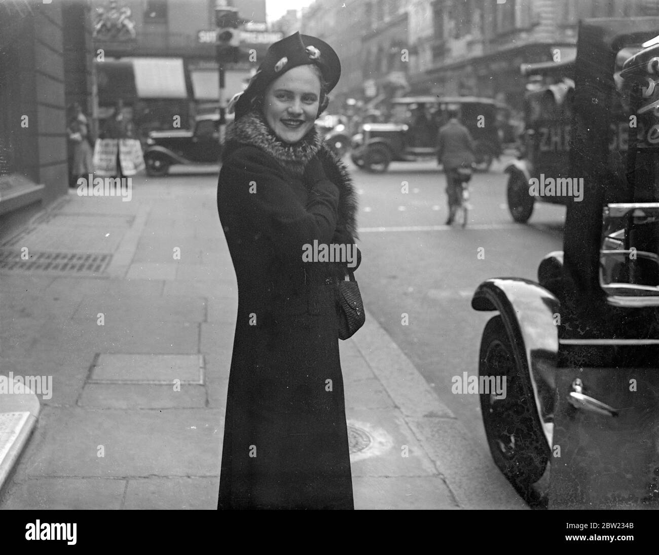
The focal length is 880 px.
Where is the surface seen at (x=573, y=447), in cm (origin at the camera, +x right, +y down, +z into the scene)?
(86, 60, 311)

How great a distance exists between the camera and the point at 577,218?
9.87ft

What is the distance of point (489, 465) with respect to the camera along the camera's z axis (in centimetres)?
403

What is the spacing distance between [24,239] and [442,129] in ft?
8.46

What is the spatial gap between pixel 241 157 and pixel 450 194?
7.23m

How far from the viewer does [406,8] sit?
3016 millimetres

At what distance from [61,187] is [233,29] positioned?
30.1 inches

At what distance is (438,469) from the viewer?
3.91m

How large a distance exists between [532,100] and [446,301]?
386 cm

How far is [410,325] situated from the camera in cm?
717

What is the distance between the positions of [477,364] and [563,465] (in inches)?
118

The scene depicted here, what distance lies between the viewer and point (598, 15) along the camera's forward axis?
9.27ft

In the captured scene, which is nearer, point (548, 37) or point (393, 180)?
point (548, 37)

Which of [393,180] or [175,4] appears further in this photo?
[393,180]

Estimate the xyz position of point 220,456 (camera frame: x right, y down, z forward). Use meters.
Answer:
(-0.45, 0.75, 3.66)

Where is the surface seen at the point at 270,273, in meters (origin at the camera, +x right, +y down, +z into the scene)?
(-0.18, -0.01, 2.66)

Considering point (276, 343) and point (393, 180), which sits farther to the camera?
point (393, 180)

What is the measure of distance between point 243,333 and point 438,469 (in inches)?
60.8

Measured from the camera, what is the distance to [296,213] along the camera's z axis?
259 cm

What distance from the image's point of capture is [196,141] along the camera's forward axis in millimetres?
3943

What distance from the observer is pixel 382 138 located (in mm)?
17672
